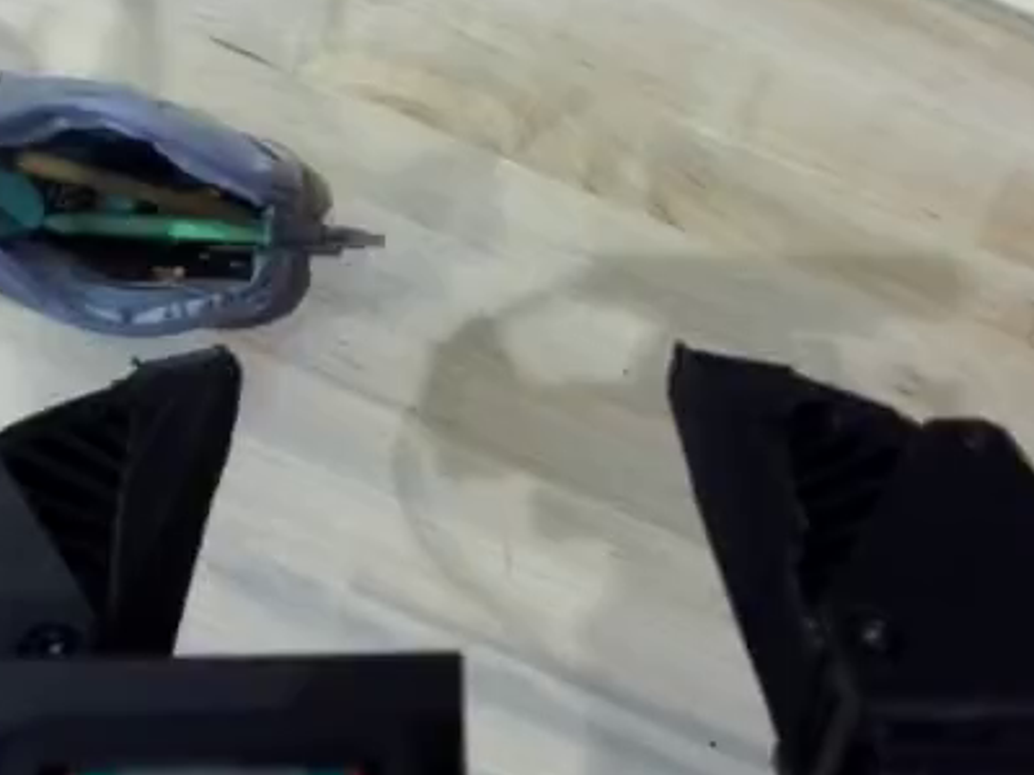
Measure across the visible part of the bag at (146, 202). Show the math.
True span ≈ 10.2 cm
Edge pixels: (130, 337), (160, 98)
Span in pixels = √((160 − 130)² + (337 − 98)²) = 241 px
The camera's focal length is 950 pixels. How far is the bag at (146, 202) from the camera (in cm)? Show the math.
Distance from the camera = focal length × true span ÷ span in pixels = 950 × 10.2 ÷ 241 = 40.2 cm
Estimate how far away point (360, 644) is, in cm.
46.9
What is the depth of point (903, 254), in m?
0.45
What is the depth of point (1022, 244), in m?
0.44
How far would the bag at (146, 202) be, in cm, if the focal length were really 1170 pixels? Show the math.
Distance from the camera = focal length × true span ÷ span in pixels = 1170 × 10.2 ÷ 241 = 49.5 cm
